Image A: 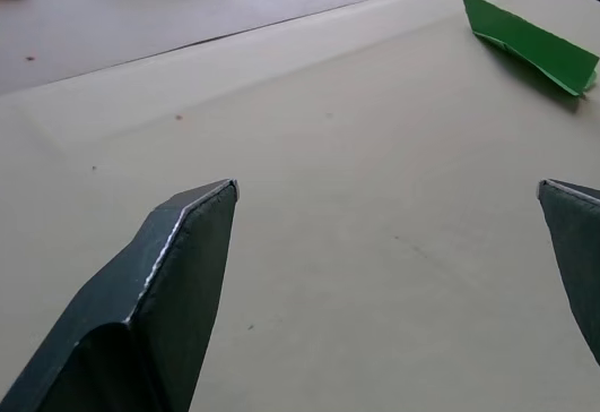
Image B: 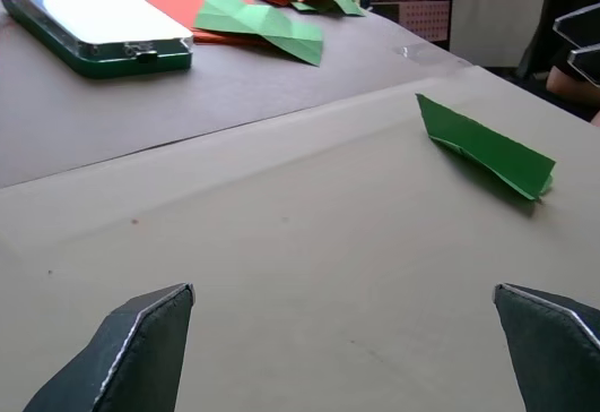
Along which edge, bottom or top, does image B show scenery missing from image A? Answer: top
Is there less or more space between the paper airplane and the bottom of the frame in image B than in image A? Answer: less
